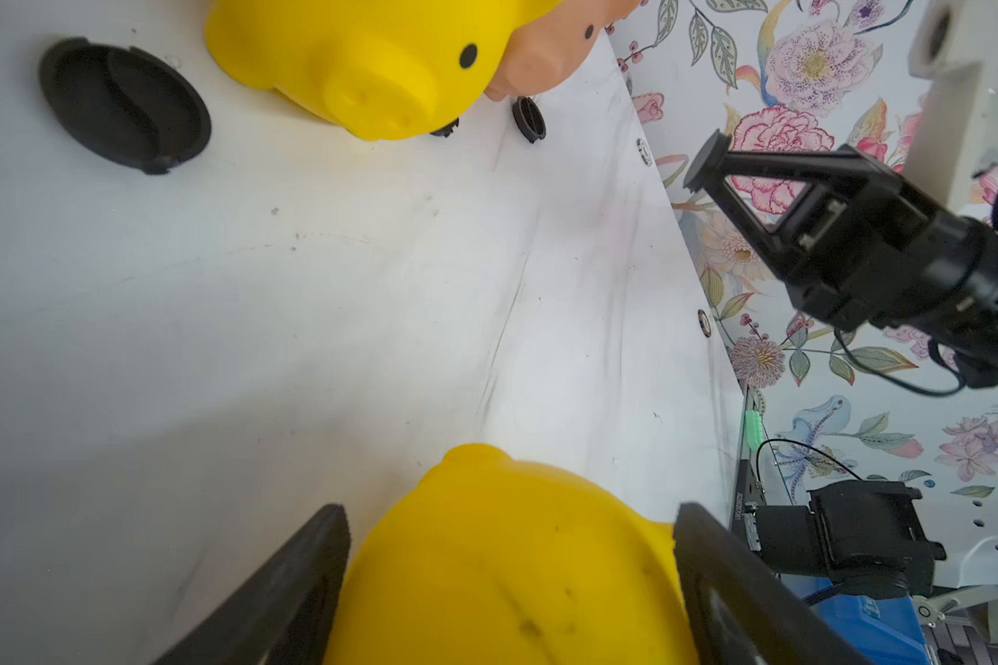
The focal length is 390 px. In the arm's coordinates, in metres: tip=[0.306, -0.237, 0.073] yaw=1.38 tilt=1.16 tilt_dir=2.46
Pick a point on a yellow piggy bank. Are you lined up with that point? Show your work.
Yellow piggy bank: pixel (379, 45)
Spot straight below the gripper: (368, 526)
Offset right in the picture ≈ -0.056 m (measured in the arm's xy plane; from this camera angle, the point appears right of the landing spot)
Offset up in the picture ≈ 0.115 m
Picture right, in the arm's axes = (cos(yaw), sin(yaw)) = (cos(1.38), sin(1.38)) = (0.190, 0.982)
Picture up, in the arm's axes = (-sin(yaw), cos(yaw)) = (-0.982, 0.190)
Move = offset right * picture right + offset up * picture up = -0.056 * (0.190, 0.982) + 0.115 * (-0.982, 0.190) = (-0.124, -0.033) m
Target = tip + move = (0.306, -0.237) + (-0.124, -0.033) = (0.182, -0.270) m
Length of the move = sqrt((-0.124)^2 + (-0.033)^2) = 0.128 m
Lined up (within 0.02 m)? 0.128 >= 0.02, so no
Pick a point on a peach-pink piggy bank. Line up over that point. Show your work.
Peach-pink piggy bank: pixel (550, 45)
Spot straight below the gripper: (368, 526)
Offset right in the picture ≈ 0.029 m
Offset up in the picture ≈ 0.218 m
Picture right, in the arm's axes = (cos(yaw), sin(yaw)) = (cos(1.38), sin(1.38)) = (0.190, 0.982)
Picture up, in the arm's axes = (-sin(yaw), cos(yaw)) = (-0.982, 0.190)
Move = offset right * picture right + offset up * picture up = 0.029 * (0.190, 0.982) + 0.218 * (-0.982, 0.190) = (-0.209, 0.070) m
Target = tip + move = (0.306, -0.237) + (-0.209, 0.070) = (0.097, -0.167) m
Length of the move = sqrt((-0.209)^2 + 0.070^2) = 0.220 m
Lined up already (within 0.02 m)? 0.220 >= 0.02, so no
